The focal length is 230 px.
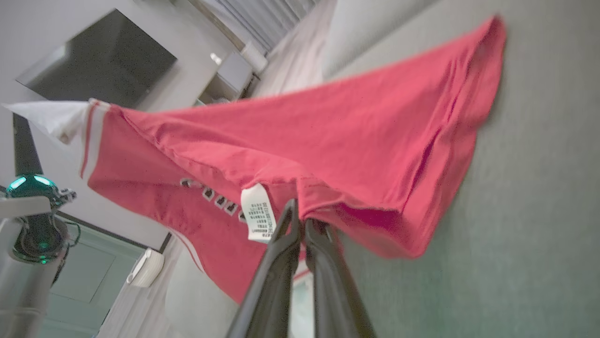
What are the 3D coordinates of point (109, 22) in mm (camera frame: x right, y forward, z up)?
(-1849, 2124, 1593)

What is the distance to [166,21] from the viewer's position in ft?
8.72

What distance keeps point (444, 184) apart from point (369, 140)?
0.07 meters

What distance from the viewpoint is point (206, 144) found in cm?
20.0

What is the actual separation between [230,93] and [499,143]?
2959 millimetres

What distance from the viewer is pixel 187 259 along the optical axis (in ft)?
1.68

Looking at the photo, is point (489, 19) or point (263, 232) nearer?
point (263, 232)

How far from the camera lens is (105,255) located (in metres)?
2.19

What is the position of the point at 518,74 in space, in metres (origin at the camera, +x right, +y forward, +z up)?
(0.161, 0.163, 0.084)

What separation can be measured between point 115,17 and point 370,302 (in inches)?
128.49

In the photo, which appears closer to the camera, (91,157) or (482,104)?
(482,104)

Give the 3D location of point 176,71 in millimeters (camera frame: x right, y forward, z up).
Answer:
(-1405, 2578, 1312)

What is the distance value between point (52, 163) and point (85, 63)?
0.92 m

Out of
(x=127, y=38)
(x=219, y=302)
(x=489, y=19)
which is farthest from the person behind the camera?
(x=127, y=38)

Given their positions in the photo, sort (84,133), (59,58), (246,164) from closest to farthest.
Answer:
(246,164) → (84,133) → (59,58)

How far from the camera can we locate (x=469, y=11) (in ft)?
0.78

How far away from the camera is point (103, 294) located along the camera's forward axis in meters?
2.11

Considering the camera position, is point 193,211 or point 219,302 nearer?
point 193,211

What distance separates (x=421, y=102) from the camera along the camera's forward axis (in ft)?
0.64

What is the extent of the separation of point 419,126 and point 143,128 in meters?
0.25

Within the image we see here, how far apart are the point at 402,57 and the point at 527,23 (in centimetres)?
12.3

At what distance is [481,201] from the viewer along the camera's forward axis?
0.482 ft

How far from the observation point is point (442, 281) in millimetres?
146
